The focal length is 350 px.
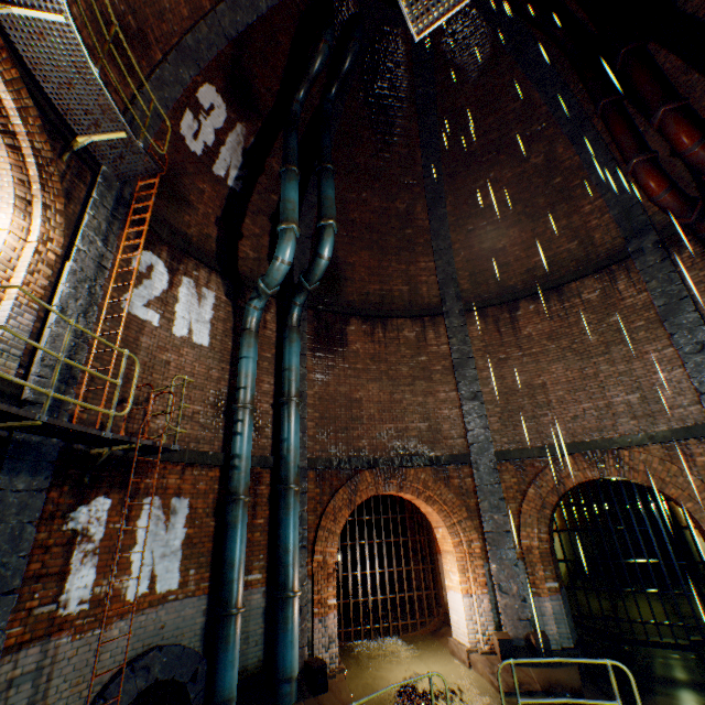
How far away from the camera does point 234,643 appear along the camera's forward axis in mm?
6504

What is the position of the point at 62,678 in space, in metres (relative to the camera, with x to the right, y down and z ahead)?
(-4.05, 4.54, 4.91)

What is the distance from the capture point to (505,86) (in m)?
11.4

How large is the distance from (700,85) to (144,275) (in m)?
13.8

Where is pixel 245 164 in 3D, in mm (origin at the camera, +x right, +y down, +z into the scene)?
(-3240, -5665, 10633)

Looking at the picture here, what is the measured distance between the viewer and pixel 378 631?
472 inches

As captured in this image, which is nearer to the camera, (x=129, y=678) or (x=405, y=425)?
(x=129, y=678)

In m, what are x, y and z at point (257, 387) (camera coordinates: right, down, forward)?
(-2.53, 0.92, 9.37)

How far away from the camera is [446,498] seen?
9844 mm

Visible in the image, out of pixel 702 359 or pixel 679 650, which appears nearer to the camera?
pixel 702 359

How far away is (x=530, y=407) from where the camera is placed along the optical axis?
1041 cm

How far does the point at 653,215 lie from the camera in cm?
959

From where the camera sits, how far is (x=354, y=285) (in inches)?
492

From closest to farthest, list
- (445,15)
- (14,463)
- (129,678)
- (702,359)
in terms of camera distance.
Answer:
(14,463)
(445,15)
(129,678)
(702,359)

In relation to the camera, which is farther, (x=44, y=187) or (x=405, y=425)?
(x=405, y=425)

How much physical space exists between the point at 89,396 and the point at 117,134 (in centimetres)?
457

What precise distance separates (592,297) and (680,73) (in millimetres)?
5709

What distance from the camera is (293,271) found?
11.4 metres

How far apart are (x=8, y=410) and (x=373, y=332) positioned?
9462 millimetres

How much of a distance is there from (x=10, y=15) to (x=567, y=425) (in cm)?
1375

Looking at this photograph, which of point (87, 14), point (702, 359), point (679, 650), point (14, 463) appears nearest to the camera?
point (14, 463)

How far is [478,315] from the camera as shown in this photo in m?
12.0

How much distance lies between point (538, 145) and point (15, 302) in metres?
14.0
